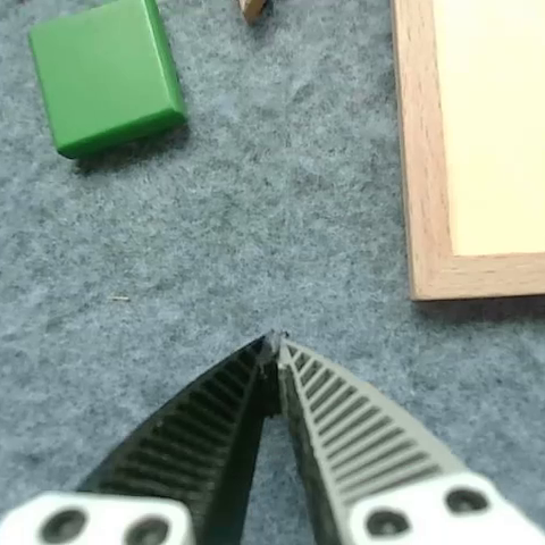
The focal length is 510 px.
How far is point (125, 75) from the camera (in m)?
0.13
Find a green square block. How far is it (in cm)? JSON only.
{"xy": [105, 65], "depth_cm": 13.4}
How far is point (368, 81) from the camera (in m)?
0.14
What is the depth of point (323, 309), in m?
0.13
